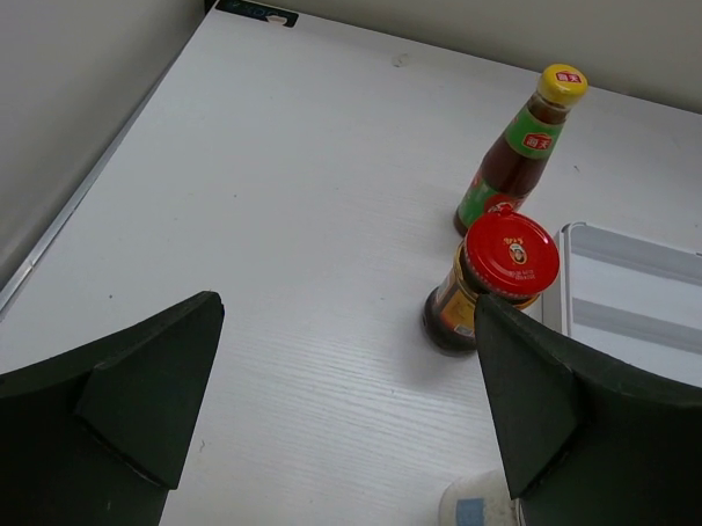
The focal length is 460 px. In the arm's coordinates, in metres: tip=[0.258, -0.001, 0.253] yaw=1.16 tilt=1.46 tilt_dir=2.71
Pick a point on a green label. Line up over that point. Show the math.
Green label: pixel (528, 137)
Where the gripper would land: (304, 440)
Offset right in the picture: about 0.152 m
Offset up in the picture: about 0.202 m
Picture right, in the arm's axes = (cos(yaw), sin(yaw)) = (cos(1.16), sin(1.16)) = (0.399, 0.917)
Picture up, in the arm's axes = (-sin(yaw), cos(yaw)) = (-0.917, 0.399)
Move = offset right * picture right + offset up * picture up = 0.152 * (0.399, 0.917) + 0.202 * (-0.917, 0.399) = (-0.125, 0.220) m
Goal = tip + move = (0.258, -0.001) + (-0.125, 0.220) = (0.133, 0.219) m
Length of the move = sqrt((-0.125)^2 + 0.220^2) = 0.253 m
Lined up to begin with (within 0.02 m)? 0.253 >= 0.02, so no
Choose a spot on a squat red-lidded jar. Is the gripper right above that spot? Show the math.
Squat red-lidded jar: pixel (505, 258)
Where the gripper would land: (304, 440)
Offset right in the picture: about 0.119 m
Offset up in the picture: about 0.093 m
Picture right, in the arm's axes = (cos(yaw), sin(yaw)) = (cos(1.16), sin(1.16)) = (0.399, 0.917)
Picture up, in the arm's axes = (-sin(yaw), cos(yaw)) = (-0.917, 0.399)
Move = offset right * picture right + offset up * picture up = 0.119 * (0.399, 0.917) + 0.093 * (-0.917, 0.399) = (-0.038, 0.146) m
Goal = tip + move = (0.258, -0.001) + (-0.038, 0.146) = (0.220, 0.145) m
Length of the move = sqrt((-0.038)^2 + 0.146^2) = 0.151 m
Lined up (within 0.02 m)? 0.151 >= 0.02, so no
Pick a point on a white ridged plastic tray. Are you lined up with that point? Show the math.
White ridged plastic tray: pixel (657, 306)
Where the gripper would land: (304, 440)
Offset right in the picture: about 0.343 m
Offset up in the picture: about 0.134 m
Picture right, in the arm's axes = (cos(yaw), sin(yaw)) = (cos(1.16), sin(1.16)) = (0.399, 0.917)
Picture up, in the arm's axes = (-sin(yaw), cos(yaw)) = (-0.917, 0.399)
Move = offset right * picture right + offset up * picture up = 0.343 * (0.399, 0.917) + 0.134 * (-0.917, 0.399) = (0.014, 0.368) m
Goal = tip + move = (0.258, -0.001) + (0.014, 0.368) = (0.272, 0.367) m
Length of the move = sqrt(0.014^2 + 0.368^2) = 0.368 m
Lined up (within 0.02 m)? 0.368 >= 0.02, so no
